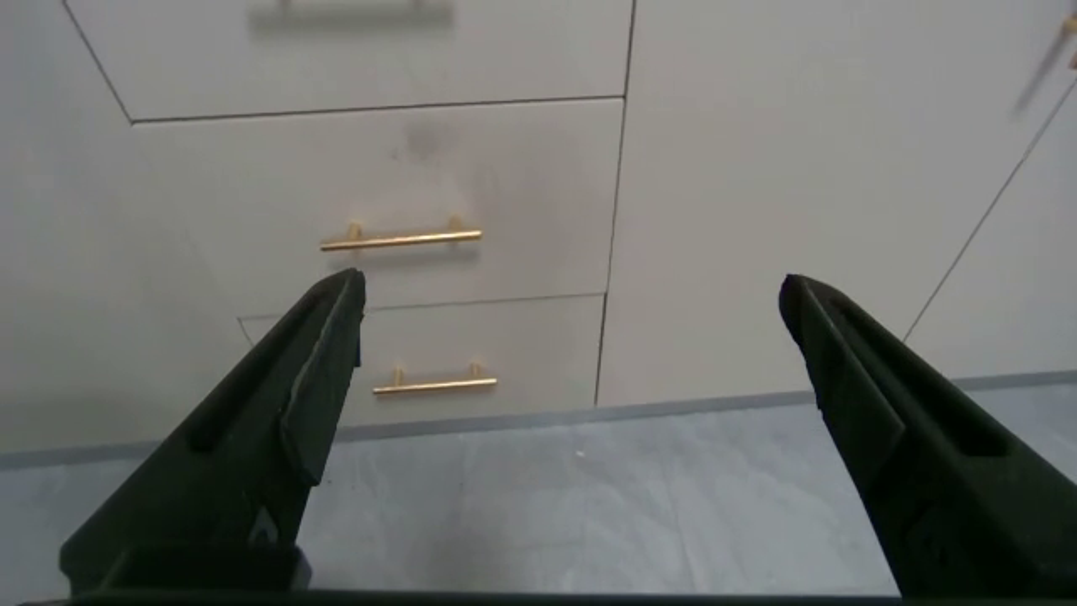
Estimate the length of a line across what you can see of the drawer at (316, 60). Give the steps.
True span ≈ 38.3 cm
Edges: (100, 60), (625, 60)
Span in the image = 625 − 100 = 525 px
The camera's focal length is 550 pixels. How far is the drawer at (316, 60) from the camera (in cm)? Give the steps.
Distance = focal length × true span ÷ span in the image = 550 × 38.3 ÷ 525 = 40.1 cm
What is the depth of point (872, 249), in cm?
59.7
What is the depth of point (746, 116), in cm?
46.7
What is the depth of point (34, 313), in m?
0.54
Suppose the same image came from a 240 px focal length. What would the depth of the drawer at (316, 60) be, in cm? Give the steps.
Distance = focal length × true span ÷ span in the image = 240 × 38.3 ÷ 525 = 17.5 cm
